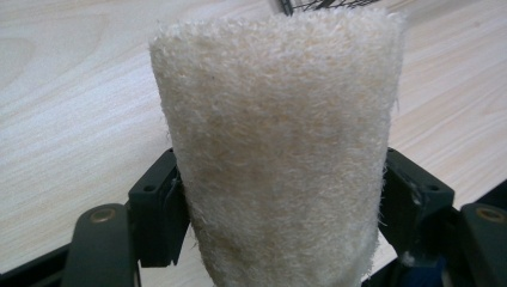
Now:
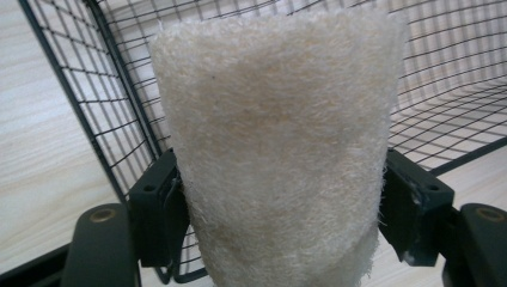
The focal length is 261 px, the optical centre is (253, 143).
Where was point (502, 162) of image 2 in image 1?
out of view
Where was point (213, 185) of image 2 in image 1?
moved
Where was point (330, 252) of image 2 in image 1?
moved
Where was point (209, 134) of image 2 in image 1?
moved
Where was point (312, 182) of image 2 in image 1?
moved
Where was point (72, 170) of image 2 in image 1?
out of view
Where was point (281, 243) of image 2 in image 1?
moved
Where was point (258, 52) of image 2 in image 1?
moved
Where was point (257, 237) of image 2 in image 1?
moved
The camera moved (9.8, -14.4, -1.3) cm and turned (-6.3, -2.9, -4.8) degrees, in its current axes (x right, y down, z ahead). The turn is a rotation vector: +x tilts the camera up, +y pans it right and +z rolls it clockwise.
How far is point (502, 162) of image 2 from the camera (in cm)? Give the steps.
Same point in image 1: out of view, so can't triangulate
Depth ≈ 25.3 cm
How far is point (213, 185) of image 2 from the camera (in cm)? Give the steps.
Same point in image 1: it moved, so can't triangulate
Depth ≈ 6.2 cm
